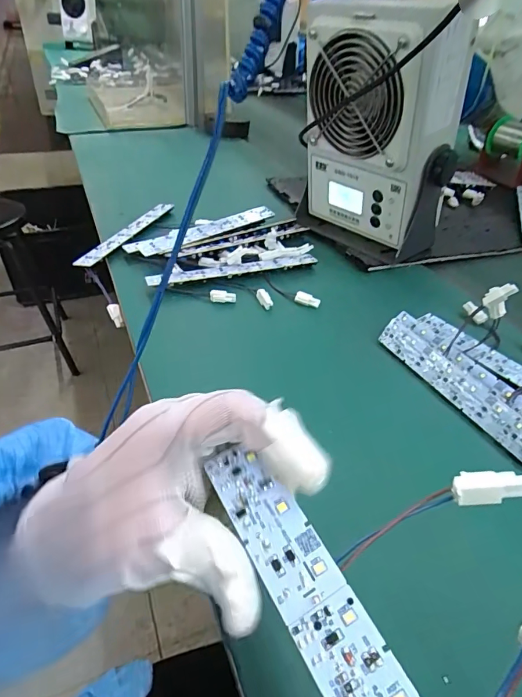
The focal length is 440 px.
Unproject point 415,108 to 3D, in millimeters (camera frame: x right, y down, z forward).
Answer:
(147, -229, 419)

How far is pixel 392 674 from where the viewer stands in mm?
133

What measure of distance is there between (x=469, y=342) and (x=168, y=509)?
0.337 m

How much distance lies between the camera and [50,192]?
6.954ft

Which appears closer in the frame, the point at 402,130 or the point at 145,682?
the point at 145,682

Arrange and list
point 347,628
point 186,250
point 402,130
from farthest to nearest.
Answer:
point 186,250
point 402,130
point 347,628

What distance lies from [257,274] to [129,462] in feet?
1.176

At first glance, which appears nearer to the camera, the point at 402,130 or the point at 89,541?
the point at 89,541

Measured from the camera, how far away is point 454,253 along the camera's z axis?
588 mm

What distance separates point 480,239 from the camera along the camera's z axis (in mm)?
632

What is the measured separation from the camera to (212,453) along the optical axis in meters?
0.181

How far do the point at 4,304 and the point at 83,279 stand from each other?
1.040 feet

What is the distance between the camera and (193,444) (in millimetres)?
172

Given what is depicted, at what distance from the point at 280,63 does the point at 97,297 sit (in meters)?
1.167

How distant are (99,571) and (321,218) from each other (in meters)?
0.533

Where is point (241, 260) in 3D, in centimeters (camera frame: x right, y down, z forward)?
(-2.2, -10.1, 50.6)

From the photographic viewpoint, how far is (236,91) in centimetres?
22.4

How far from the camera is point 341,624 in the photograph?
0.143m

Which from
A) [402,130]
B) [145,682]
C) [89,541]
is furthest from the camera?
[402,130]

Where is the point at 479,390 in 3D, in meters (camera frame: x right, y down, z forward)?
(0.169, 0.032, 0.343)

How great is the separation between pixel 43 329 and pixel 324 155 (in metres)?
1.574

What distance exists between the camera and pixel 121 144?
40.35 inches

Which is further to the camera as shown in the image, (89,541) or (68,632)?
(68,632)
